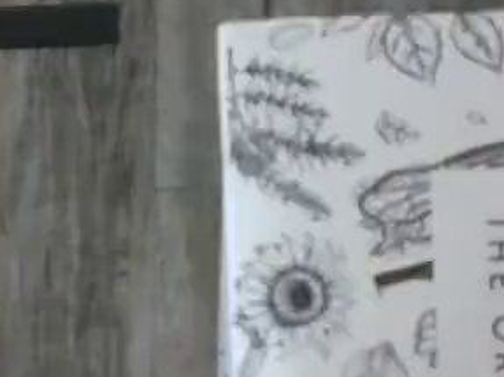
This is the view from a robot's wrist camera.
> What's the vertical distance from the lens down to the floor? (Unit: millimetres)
Approx. 444 mm.
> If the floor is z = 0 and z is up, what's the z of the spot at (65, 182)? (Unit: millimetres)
Approx. 0 mm.
